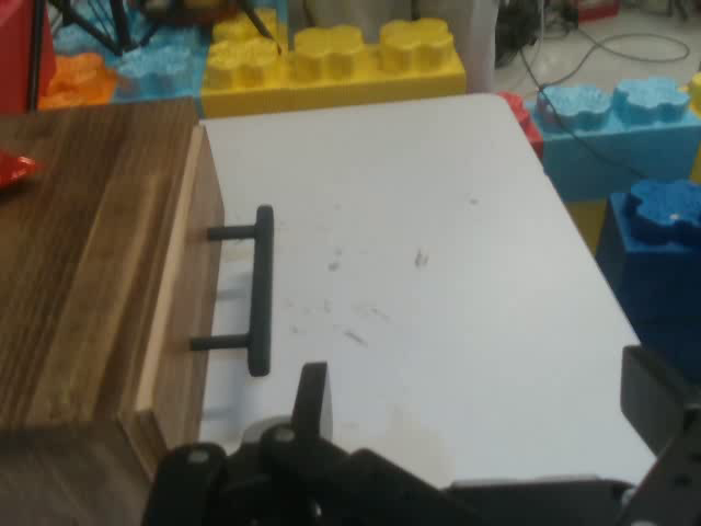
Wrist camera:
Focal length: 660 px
### Pixel <160, 499> from pixel <606, 167>, distance?
[A] 1.192 metres
[B] 0.613 metres
[C] 4.508 metres
[D] 2.318 metres
A

### what's the real distance pixel <296, 262> to pixel <55, 491>
[A] 0.153 metres
[B] 0.309 metres
B

### How far are pixel <521, 465> and pixel <505, 319> from each other?
[A] 0.622 metres
[B] 0.064 metres
[C] 0.292 metres
[D] 0.137 metres
D

### does the camera sit more than 0.2 metres from pixel <55, 491>
[A] No
[B] Yes
B

### What depth would a depth sensor at the camera report for pixel <606, 167>?
[A] 1.179 metres
[B] 2.411 metres
[C] 0.282 metres
[D] 0.576 metres
A

